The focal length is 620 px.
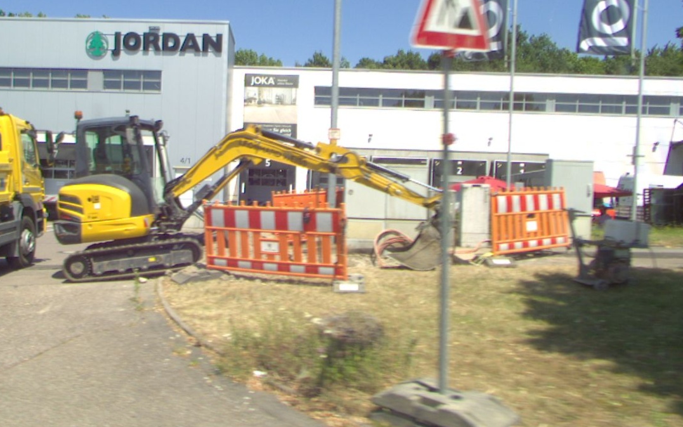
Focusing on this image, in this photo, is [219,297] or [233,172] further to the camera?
[233,172]

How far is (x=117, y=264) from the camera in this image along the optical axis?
908 centimetres

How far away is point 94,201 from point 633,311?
7103 millimetres

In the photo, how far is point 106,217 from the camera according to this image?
9.05 metres

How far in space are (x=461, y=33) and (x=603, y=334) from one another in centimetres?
374

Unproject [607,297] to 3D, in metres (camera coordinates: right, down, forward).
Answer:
(3.10, 0.96, 8.09)

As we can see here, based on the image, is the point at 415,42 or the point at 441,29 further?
the point at 441,29

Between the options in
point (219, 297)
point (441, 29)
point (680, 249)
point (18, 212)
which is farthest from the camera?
point (680, 249)

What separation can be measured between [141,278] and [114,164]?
193cm

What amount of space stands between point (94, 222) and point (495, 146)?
35.3 m

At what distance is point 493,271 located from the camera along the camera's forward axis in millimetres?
9373

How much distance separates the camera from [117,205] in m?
9.07

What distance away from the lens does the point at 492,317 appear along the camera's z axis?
697 centimetres

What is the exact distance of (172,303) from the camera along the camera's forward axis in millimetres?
7425

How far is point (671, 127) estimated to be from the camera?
140 ft

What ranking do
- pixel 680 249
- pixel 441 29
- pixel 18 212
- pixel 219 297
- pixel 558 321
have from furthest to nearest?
pixel 680 249
pixel 18 212
pixel 219 297
pixel 558 321
pixel 441 29

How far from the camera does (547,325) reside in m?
6.64

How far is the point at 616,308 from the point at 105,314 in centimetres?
577

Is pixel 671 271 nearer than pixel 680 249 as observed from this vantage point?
Yes

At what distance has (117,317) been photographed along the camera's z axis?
6.86 meters

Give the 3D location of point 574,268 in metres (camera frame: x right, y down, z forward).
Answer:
(3.27, 0.76, 9.67)

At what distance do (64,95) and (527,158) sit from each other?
28.7 metres

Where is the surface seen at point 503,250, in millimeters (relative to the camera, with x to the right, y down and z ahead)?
(2433, 552, 10213)
